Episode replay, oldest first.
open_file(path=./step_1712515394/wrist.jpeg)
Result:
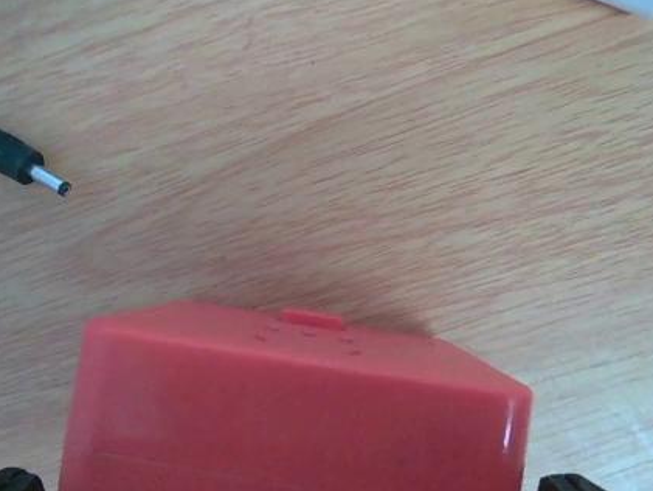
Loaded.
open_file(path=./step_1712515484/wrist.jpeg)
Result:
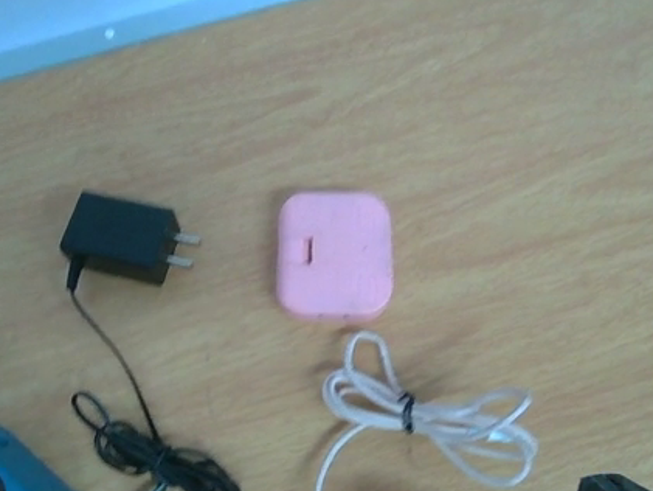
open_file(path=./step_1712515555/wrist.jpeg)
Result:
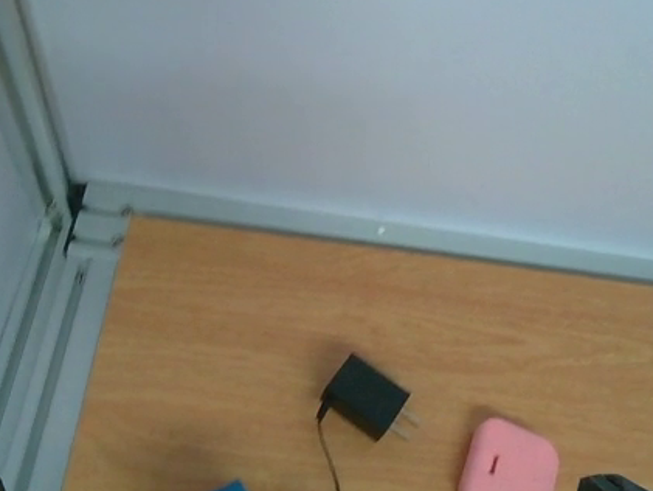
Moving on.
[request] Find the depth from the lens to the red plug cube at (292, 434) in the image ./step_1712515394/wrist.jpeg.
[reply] Looks like 7.1 centimetres.
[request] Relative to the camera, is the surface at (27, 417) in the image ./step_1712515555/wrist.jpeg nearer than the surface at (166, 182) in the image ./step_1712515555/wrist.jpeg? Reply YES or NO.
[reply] YES.
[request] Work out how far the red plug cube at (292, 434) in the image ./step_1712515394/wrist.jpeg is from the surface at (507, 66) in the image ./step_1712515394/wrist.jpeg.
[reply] That's roughly 9.8 centimetres.
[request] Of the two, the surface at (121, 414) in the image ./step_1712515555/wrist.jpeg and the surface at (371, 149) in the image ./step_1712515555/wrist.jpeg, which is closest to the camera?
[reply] The surface at (121, 414) in the image ./step_1712515555/wrist.jpeg is closer to the camera.
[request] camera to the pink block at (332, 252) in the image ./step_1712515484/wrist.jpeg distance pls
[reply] Around 30.3 centimetres.
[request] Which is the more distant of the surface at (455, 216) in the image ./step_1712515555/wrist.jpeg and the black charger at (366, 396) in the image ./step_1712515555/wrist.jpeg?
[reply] Probably the surface at (455, 216) in the image ./step_1712515555/wrist.jpeg.
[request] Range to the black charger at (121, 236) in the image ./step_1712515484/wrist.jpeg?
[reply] That's 28.9 centimetres.
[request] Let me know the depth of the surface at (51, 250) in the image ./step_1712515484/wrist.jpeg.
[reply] Looks like 31.4 centimetres.
